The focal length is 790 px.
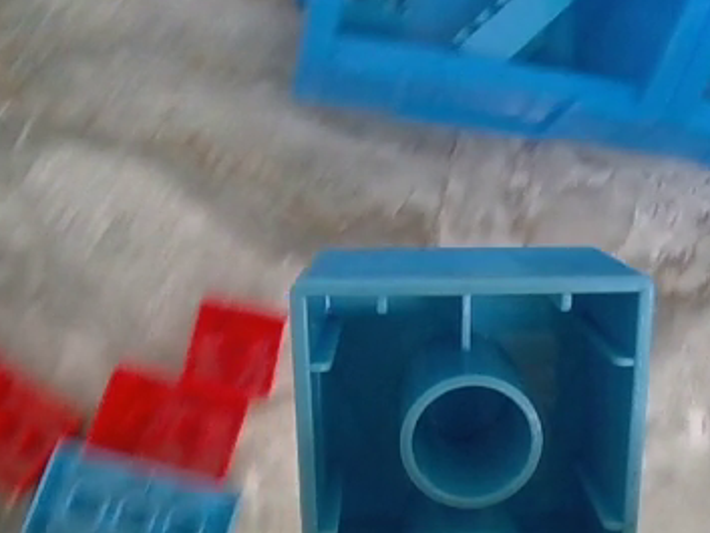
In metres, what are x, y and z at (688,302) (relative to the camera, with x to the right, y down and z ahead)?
(0.160, 0.017, 0.361)

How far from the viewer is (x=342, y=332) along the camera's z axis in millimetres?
83

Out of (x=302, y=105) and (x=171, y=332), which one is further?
(x=302, y=105)

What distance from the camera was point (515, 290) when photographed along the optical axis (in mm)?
67

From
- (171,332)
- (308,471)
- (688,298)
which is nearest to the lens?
(308,471)

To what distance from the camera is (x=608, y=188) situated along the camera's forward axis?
1.222ft

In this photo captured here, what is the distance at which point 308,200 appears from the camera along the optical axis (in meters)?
0.34

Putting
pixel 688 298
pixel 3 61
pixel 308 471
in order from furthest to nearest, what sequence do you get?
pixel 688 298
pixel 3 61
pixel 308 471

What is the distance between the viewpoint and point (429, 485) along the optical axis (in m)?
0.07

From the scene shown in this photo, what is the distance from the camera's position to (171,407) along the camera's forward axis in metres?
0.28

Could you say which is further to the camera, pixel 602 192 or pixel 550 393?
pixel 602 192

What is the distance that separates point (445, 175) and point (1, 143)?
181mm

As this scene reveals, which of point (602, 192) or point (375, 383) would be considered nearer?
point (375, 383)

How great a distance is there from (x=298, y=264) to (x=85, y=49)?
0.13 meters

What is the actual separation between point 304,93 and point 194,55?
6.2 centimetres

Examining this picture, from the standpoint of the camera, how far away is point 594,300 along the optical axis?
0.250ft

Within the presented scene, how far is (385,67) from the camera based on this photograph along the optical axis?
30.5 cm

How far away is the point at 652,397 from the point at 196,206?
8.47 inches

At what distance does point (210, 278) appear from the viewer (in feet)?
1.06

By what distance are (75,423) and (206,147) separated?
0.12 metres

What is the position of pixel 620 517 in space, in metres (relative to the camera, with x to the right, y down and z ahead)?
(0.025, 0.024, 0.071)

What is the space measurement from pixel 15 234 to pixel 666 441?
282mm

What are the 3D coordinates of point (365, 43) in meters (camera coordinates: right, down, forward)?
(0.005, -0.084, 0.305)
